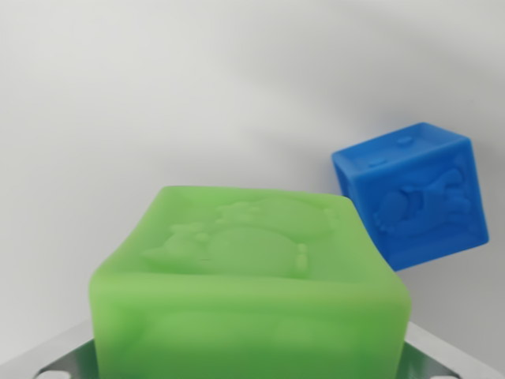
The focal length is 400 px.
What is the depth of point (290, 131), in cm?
21.6
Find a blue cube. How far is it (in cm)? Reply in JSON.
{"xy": [409, 179], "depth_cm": 17.6}
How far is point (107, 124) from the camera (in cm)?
21.4
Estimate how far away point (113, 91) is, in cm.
20.9
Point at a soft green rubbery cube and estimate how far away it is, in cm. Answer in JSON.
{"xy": [271, 311], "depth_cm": 7.1}
